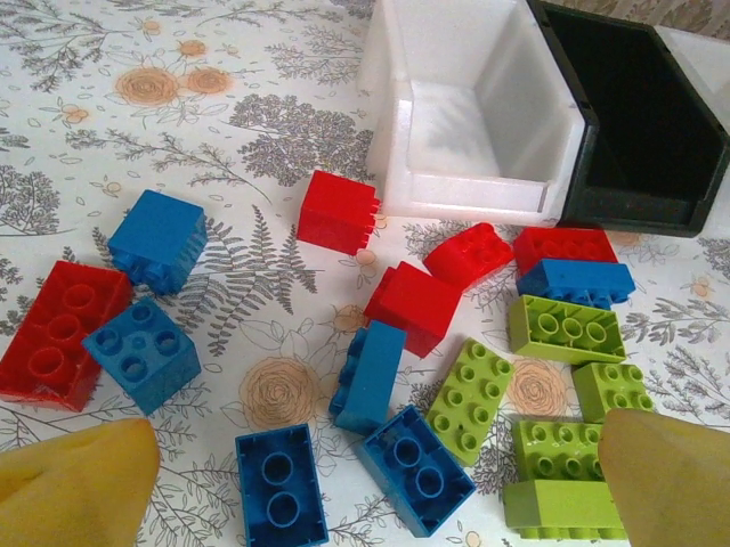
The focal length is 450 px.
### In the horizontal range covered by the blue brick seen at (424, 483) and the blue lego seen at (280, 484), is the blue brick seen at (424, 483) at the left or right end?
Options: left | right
right

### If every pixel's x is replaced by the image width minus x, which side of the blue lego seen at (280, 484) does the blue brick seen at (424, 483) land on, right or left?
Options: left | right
left

